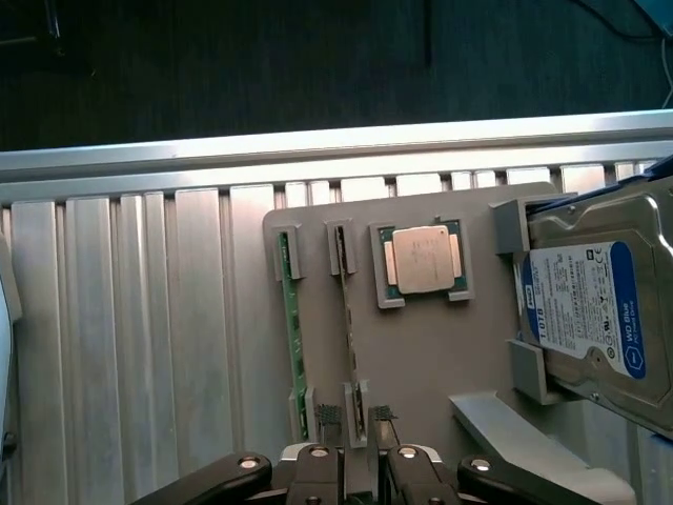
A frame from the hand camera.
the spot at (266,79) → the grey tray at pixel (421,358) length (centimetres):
109
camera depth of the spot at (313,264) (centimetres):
29
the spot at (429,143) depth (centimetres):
30
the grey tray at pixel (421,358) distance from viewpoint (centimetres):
29
